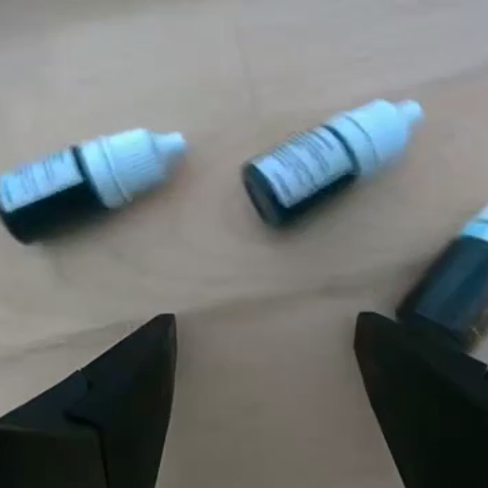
Tell me if the small bottle at <346, 149> would slide into a 3 centimetres opening without touching the sides. Return a boolean.
=> True
Tell me how far it is between the white cap at <130, 157> and the small bottle at <346, 149>.
=> Around 5.4 centimetres.
How long do you think the white cap at <130, 157> is?
=> Around 2.7 centimetres.
Set the gripper width for the white cap at <130, 157>: how wide is it?
=> Around 1.6 centimetres.
